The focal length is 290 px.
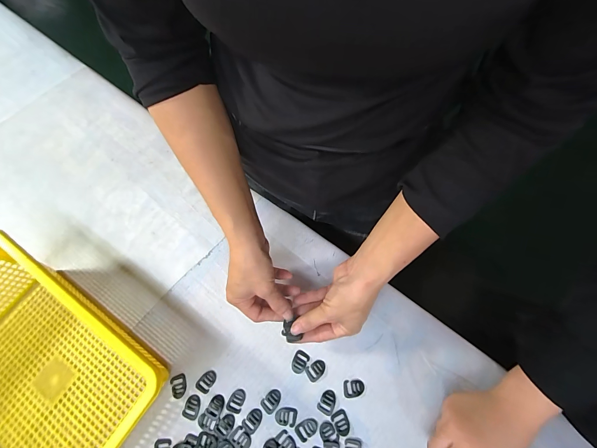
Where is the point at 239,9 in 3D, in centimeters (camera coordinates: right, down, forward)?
(-3.2, -11.7, 15.8)

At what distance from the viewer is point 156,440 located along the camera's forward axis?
36.0cm

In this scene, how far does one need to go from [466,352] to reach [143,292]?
455mm

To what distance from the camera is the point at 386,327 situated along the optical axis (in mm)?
395

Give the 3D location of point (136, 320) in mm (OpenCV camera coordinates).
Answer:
(-229, 136, 410)

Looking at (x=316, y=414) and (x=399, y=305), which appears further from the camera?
(x=399, y=305)

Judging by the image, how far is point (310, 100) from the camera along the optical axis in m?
0.257

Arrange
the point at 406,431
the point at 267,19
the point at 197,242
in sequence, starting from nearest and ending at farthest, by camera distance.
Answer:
1. the point at 267,19
2. the point at 406,431
3. the point at 197,242

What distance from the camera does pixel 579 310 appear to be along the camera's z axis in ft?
0.977

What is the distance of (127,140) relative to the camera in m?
0.525

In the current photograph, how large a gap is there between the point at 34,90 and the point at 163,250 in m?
0.439

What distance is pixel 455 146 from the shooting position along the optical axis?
27.0cm

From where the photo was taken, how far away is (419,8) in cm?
15.0

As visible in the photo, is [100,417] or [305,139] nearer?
[305,139]

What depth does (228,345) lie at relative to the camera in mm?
394

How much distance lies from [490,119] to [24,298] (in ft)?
2.034

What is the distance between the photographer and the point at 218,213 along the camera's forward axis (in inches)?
12.13

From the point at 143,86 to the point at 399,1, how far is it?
0.793 feet

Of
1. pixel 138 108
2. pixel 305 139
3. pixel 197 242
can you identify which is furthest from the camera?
pixel 138 108

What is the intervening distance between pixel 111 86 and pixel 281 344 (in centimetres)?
58.0

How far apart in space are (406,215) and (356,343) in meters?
0.199

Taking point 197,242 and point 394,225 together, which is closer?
point 394,225

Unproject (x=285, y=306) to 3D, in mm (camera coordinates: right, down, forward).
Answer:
(-15, 99, 349)
